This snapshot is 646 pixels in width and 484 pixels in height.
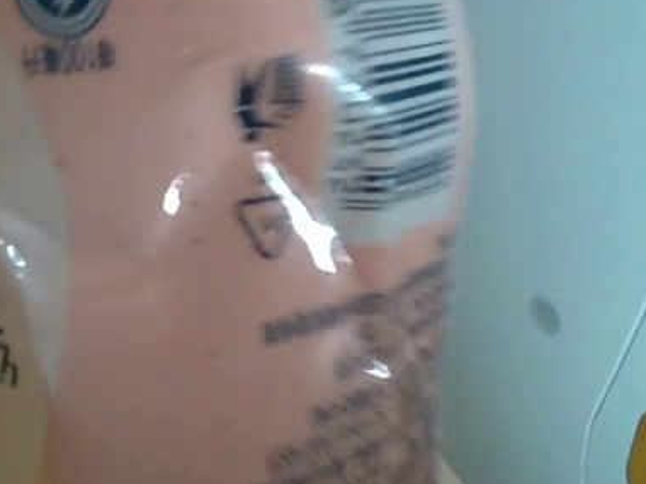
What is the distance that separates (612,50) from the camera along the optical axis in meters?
1.477

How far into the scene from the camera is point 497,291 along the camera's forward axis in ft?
6.532

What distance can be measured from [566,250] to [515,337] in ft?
1.176

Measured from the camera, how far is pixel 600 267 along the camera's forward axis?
5.512 feet

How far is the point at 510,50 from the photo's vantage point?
170.0 centimetres

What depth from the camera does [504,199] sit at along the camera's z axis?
1853mm

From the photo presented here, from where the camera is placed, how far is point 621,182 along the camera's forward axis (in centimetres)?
155.9

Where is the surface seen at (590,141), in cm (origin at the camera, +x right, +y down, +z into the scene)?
(62.4, -23.6, 158.5)

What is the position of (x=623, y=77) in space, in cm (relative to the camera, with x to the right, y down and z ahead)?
(65.5, -36.1, 147.6)

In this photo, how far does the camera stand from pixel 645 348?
1689 mm

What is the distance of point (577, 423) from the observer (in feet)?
6.250

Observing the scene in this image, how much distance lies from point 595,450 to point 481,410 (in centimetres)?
38.6

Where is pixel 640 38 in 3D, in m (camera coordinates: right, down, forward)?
(0.671, -0.433, 1.425)

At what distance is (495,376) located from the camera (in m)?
2.104
